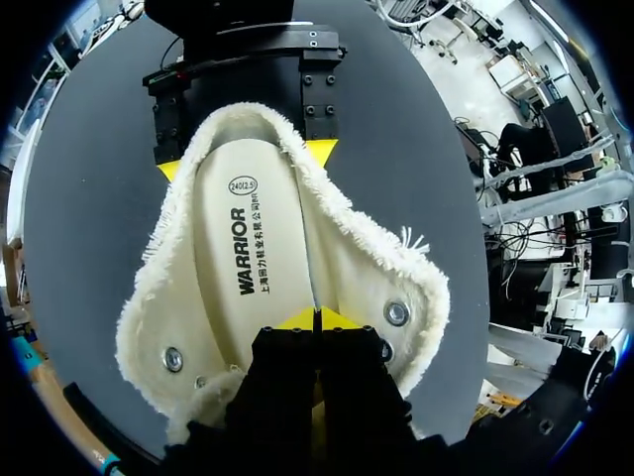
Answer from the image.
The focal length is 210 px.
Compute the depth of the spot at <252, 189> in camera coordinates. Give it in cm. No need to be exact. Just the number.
11

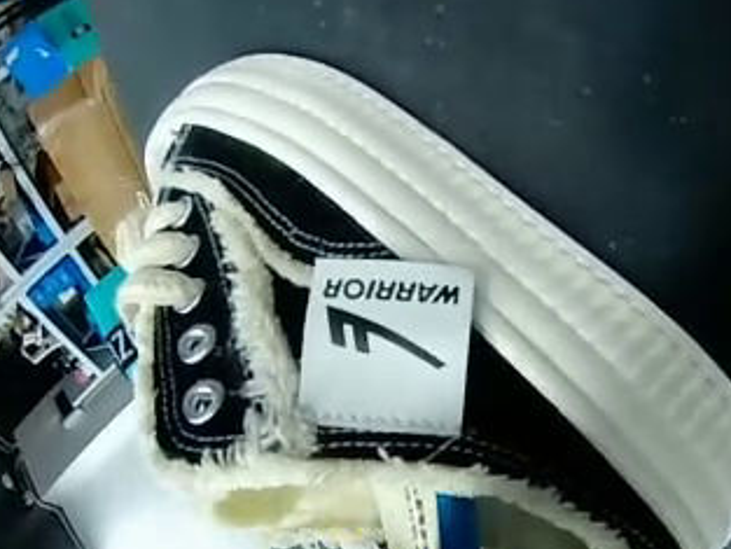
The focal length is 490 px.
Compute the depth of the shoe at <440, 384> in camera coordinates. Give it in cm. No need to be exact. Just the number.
9

